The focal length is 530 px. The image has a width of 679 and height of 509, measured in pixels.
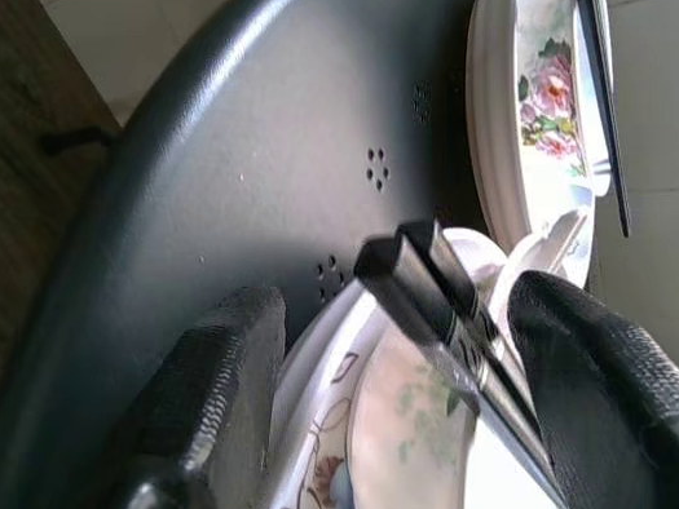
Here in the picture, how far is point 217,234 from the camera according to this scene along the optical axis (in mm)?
123

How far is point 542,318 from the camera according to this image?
0.289ft

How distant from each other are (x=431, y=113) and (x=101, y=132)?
0.734 m

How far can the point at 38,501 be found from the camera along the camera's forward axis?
8.8 cm

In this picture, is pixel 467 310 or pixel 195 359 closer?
pixel 195 359

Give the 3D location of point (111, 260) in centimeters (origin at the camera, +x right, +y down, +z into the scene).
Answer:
(-4.4, 0.1, 10.1)

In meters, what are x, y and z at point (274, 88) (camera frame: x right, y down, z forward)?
(-0.017, -0.044, 0.141)

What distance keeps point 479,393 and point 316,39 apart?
111 mm

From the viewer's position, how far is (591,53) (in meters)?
0.252

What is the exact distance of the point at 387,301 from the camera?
0.303ft

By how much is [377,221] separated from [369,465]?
8.4cm

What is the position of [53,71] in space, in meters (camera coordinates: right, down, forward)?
(-0.443, -0.283, 0.820)

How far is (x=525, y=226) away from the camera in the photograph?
0.801 feet

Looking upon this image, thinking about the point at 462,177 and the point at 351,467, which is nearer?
the point at 351,467

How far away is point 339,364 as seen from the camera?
0.437 ft

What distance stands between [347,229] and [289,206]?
3.0 centimetres

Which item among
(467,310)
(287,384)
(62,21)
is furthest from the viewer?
(62,21)

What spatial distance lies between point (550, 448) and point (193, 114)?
0.098 metres

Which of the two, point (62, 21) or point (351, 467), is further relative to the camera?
point (62, 21)

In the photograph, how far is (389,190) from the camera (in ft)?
0.639

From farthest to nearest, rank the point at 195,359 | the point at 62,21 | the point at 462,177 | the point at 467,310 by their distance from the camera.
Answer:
the point at 62,21 > the point at 462,177 > the point at 467,310 > the point at 195,359

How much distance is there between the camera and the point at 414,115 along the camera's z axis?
0.705 ft
